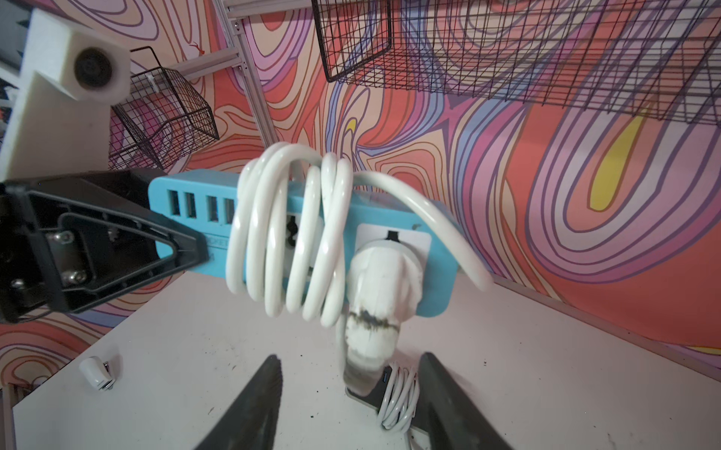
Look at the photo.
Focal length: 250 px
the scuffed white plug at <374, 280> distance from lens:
9.8 cm
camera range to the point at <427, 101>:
44.5 cm
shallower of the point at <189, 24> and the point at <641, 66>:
The point at <641, 66>
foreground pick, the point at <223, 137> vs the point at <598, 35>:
The point at <598, 35>
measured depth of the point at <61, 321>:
52.4 cm
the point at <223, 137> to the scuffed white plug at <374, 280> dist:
70.9 cm
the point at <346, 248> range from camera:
11.9 cm
